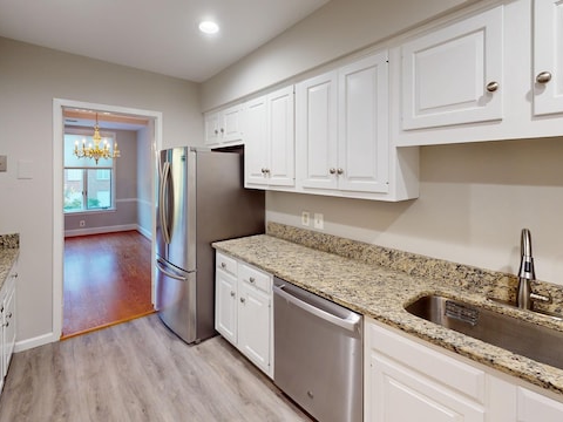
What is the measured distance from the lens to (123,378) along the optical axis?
225 cm

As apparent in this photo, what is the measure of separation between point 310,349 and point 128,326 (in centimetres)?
207

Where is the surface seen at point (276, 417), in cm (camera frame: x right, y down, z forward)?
(-4, 127, 195)

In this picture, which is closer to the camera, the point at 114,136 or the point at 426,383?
the point at 426,383

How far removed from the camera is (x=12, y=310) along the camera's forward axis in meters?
2.25

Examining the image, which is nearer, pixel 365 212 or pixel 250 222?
pixel 365 212

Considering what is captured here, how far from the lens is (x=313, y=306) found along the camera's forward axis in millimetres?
1761

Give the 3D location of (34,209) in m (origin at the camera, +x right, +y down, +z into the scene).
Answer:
(-2.10, -0.01, 2.54)

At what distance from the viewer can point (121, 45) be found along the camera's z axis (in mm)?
2551

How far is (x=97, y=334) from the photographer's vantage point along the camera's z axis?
112 inches

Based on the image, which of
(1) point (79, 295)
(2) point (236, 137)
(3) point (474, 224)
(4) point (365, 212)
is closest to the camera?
(3) point (474, 224)

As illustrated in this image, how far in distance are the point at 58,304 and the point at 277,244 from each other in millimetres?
2021

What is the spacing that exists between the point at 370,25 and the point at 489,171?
1022 millimetres

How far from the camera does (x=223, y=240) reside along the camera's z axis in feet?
9.32

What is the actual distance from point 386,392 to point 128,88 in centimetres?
322

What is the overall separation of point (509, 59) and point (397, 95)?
1.61 feet

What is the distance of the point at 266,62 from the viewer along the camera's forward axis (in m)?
2.60

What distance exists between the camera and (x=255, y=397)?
2117mm

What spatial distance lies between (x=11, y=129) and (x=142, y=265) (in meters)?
3.14

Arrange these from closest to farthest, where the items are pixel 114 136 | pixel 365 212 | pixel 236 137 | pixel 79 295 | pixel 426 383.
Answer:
pixel 426 383 < pixel 365 212 < pixel 236 137 < pixel 79 295 < pixel 114 136

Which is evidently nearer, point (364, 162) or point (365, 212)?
point (364, 162)

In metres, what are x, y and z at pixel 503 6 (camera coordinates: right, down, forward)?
(0.91, -0.84, 1.38)

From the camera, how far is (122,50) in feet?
8.73
